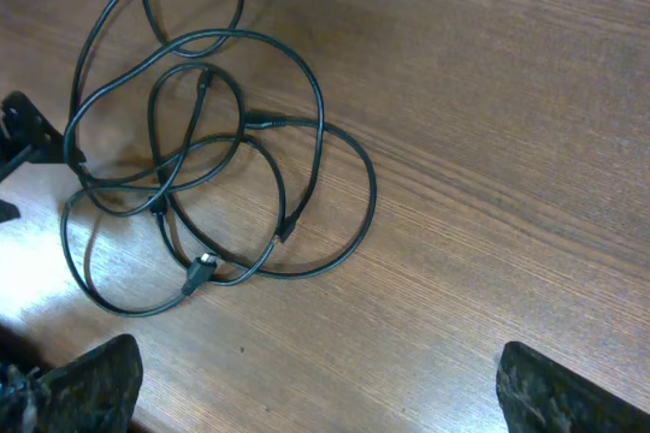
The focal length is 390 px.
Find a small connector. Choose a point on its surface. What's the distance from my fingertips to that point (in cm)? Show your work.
Where the fingertips would meet: pixel (322, 359), depth ≈ 9.5 cm
Small connector: pixel (201, 270), depth ≈ 36.8 cm
Ahead = object depth − fingertip depth = 36.8 − 9.5 = 27.3 cm
Right of the fingertips ≈ -11.4 cm
Down from the fingertips ≈ 1.6 cm
Distance = √(ahead² + right² + down²) = √(27.3² + (-11.4)² + 1.6²) = 29.6 cm
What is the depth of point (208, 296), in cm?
37.6
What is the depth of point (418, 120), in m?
0.34
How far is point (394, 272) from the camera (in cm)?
33.5
